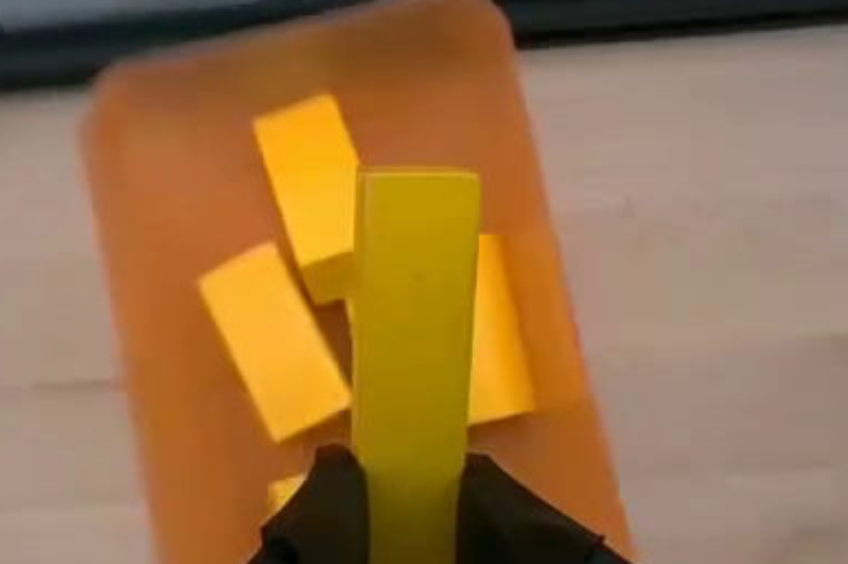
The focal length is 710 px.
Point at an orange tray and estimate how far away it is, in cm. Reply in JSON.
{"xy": [409, 55], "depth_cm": 26.3}
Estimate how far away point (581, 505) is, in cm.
24.9
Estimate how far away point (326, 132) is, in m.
0.223
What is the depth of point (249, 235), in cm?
26.6
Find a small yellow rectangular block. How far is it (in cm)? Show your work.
Position in the image: (302, 134)
Edges: (293, 105), (349, 278)
Apparent span = √((349 − 293)² + (278 − 105)²) = 182 px
Actual span ≈ 5.9 cm
Depth = focal length × actual span ÷ apparent span = 710 × 5.9 ÷ 182 = 23.0 cm
